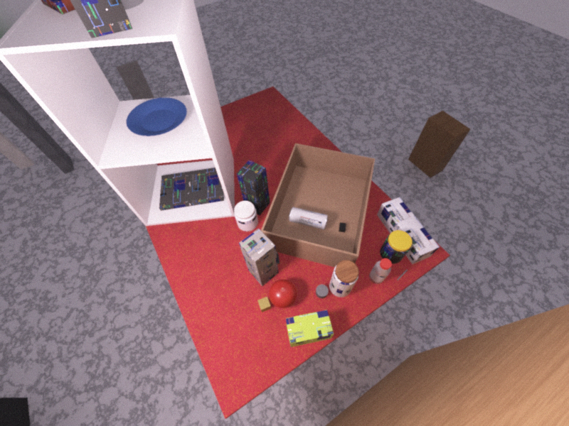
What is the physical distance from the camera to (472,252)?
1.936m

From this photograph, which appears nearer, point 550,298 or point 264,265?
point 264,265

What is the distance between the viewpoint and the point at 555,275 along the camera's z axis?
1835mm

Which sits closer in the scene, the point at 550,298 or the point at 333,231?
the point at 333,231

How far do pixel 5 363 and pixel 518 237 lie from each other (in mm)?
3372

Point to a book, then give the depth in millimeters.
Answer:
[190, 189], 1081 millimeters

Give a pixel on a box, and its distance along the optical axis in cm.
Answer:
(410, 225), 91.7 cm

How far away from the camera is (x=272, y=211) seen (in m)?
0.928

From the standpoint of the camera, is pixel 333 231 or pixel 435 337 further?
pixel 435 337

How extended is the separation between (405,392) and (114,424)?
1.475m

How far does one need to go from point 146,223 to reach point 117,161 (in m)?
0.304

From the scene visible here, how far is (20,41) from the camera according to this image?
1.688ft

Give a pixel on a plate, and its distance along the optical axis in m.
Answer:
[156,116], 0.861 m

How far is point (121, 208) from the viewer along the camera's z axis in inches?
87.03

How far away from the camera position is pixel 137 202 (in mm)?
962

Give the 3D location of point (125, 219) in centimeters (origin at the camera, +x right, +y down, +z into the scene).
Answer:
(-121.9, 5.2, 215.2)

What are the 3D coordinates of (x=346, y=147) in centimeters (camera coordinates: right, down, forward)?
(55.1, -59.0, 251.5)

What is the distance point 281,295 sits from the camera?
0.800 m

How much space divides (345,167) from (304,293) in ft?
1.671

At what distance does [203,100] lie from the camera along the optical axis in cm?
69.3
